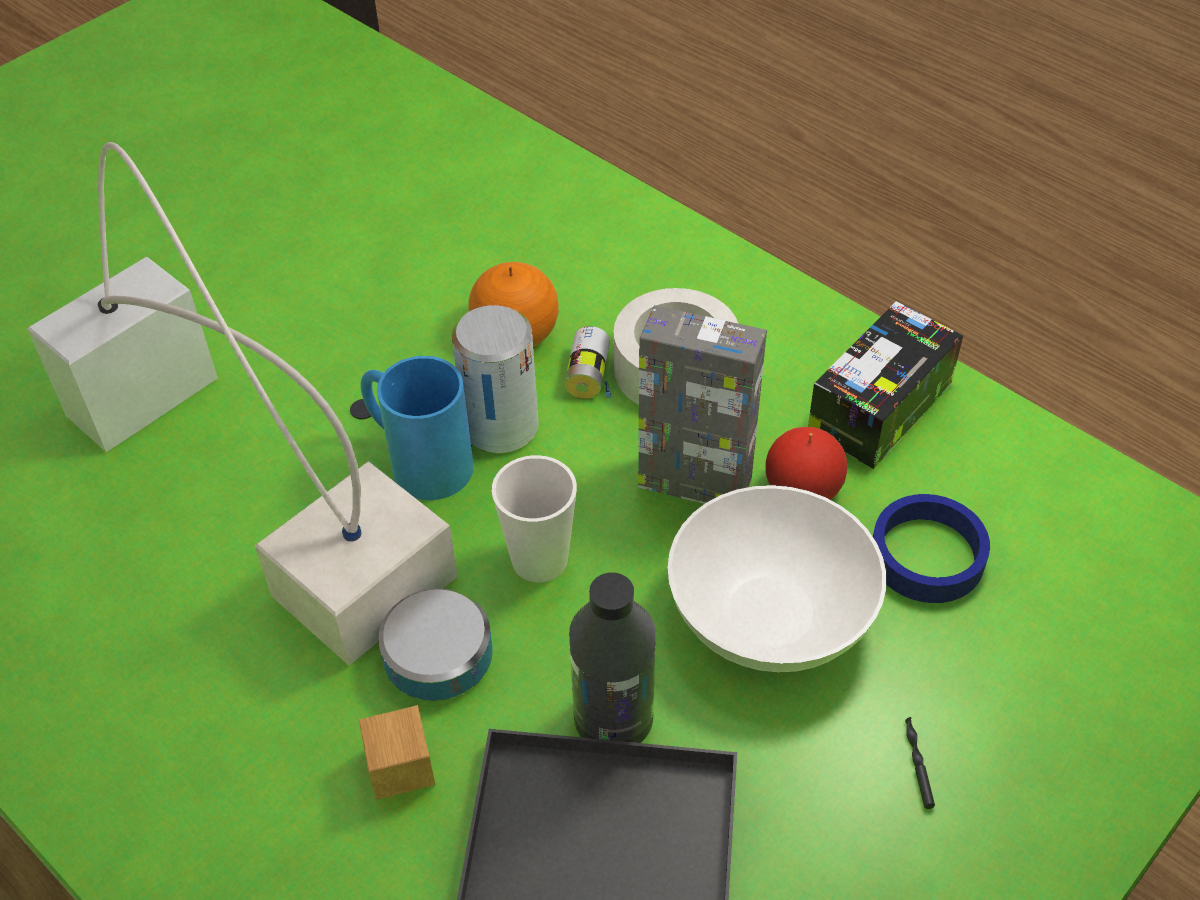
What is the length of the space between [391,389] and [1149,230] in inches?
66.33

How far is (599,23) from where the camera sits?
9.344 feet

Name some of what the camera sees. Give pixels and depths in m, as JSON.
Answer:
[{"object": "box", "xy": [698, 404], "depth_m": 1.122}]

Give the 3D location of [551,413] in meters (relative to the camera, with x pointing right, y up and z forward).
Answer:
(-0.043, 0.033, 1.282)

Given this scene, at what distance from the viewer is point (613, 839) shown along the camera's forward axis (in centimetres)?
101.5

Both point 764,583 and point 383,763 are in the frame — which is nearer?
point 383,763

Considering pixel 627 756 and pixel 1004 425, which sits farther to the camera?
pixel 1004 425

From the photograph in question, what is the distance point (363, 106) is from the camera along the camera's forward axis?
1.581 metres

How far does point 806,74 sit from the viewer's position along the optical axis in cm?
272.7

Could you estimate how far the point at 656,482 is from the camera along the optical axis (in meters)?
1.212

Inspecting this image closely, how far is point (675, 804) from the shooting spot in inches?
40.61

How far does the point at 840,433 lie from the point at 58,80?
0.990 meters

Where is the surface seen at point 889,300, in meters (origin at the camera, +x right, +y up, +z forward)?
(0.468, 0.242, 2.325)

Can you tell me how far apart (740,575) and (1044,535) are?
0.257 metres

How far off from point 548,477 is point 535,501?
1.22 inches

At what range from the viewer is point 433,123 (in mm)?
1559

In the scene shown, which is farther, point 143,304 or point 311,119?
point 311,119

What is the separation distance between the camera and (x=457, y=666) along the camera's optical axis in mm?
1072
